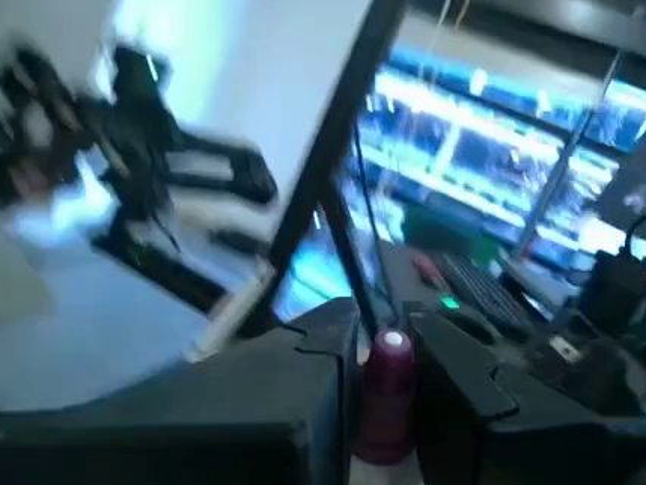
Prompt: Point <68, 383> closer than the cap @ <389, 369>? Return JSON.
Response: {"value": false}

Prompt: Depth of point <152, 101> from the viewer (m)? Roughly is fine. Return JSON.
Response: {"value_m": 0.7}

Prompt: Measure how far the cap @ <389, 369> and point <538, 179> are from each other. Answer in m. Roughly is fine. Return JSON.
Response: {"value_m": 3.4}

Prompt: Compute the depth of point <378, 134> in camera coordinates. Answer in m. Roughly is fine. Return JSON.
Response: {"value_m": 3.4}

Prompt: camera to point <529, 26> distance pls
Answer in m. Roughly is fine. Return JSON.
Response: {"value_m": 3.0}

Prompt: Need depth of point <541, 211> from the camera. Answer in m. Roughly is fine. Return JSON.
Response: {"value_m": 3.1}

Prompt: At what distance from the camera does point <538, 179> appear (m)? Roughly is fine. Return JSON.
Response: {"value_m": 3.1}

